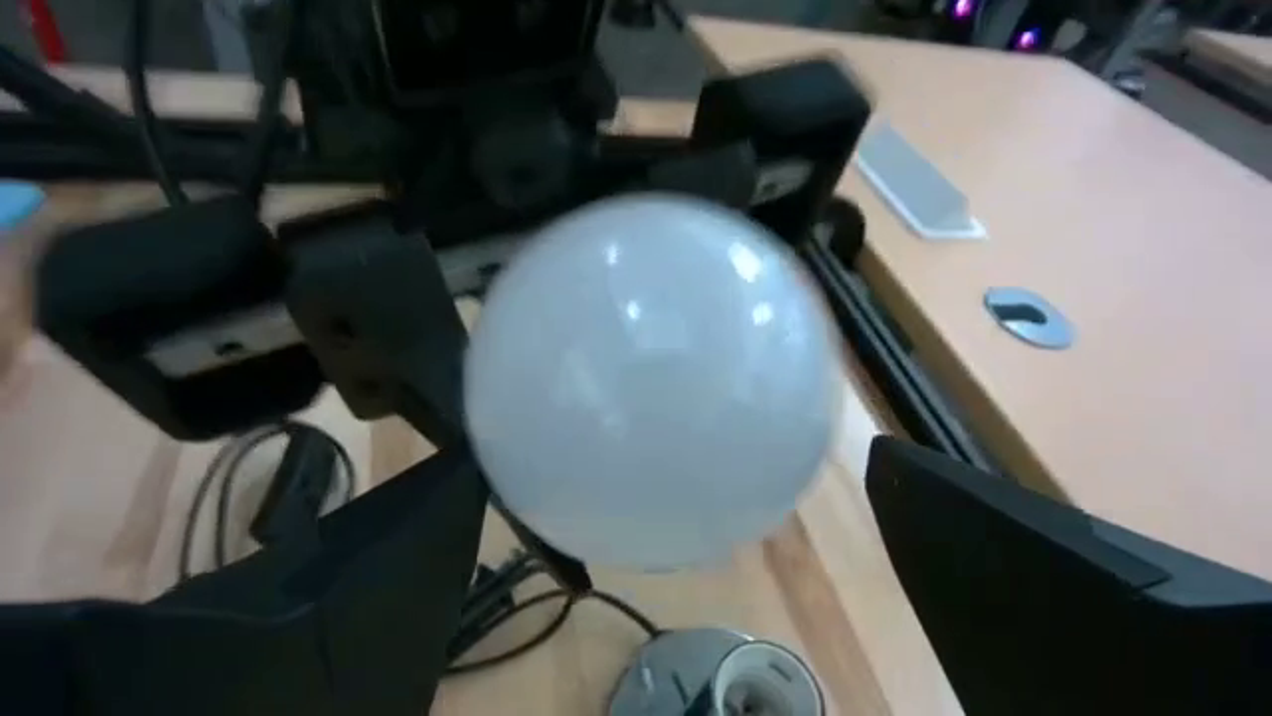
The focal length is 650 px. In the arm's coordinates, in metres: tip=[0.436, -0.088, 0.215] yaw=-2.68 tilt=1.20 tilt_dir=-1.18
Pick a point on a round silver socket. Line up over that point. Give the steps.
Round silver socket: at (718, 683)
Going straight down, the gripper lands at: (695, 465)
Offset right in the image ≈ 0.042 m
Offset up in the image ≈ 0.018 m (measured in the arm's xy plane; from this camera angle, the point appears below the landing spot)
Image right, in the arm's axes = (cos(yaw), sin(yaw)) = (cos(-2.68), sin(-2.68)) = (-0.895, -0.445)
Image up, in the arm's axes = (-sin(yaw), cos(yaw)) = (0.445, -0.895)
Move = offset right × image right + offset up × image up = 0.042 × (-0.895, -0.445) + 0.018 × (0.445, -0.895) = (-0.030, -0.035) m
Goal = tip + move = (0.436, -0.088) + (-0.030, -0.035) = (0.406, -0.123) m
Distance to move = √((-0.030)² + (-0.035)²) = 0.046 m
Lined up to begin with (within 0.02 m)? 0.046 ≥ 0.02, so no
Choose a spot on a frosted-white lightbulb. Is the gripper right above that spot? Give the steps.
Frosted-white lightbulb: at (650, 378)
Going straight down, the gripper lands at: (695, 465)
Offset right in the image ≈ -0.012 m
Offset up in the image ≈ -0.002 m
Image right, in the arm's axes = (cos(yaw), sin(yaw)) = (cos(-2.68), sin(-2.68)) = (-0.895, -0.445)
Image up, in the arm's axes = (-sin(yaw), cos(yaw)) = (0.445, -0.895)
Move = offset right × image right + offset up × image up = -0.012 × (-0.895, -0.445) + (-0.002) × (0.445, -0.895) = (0.010, 0.007) m
Goal = tip + move = (0.436, -0.088) + (0.010, 0.007) = (0.446, -0.081) m
Distance to move = √(0.010² + 0.007²) = 0.012 m
Lined up (within 0.02 m)? 0.012 < 0.02, so yes
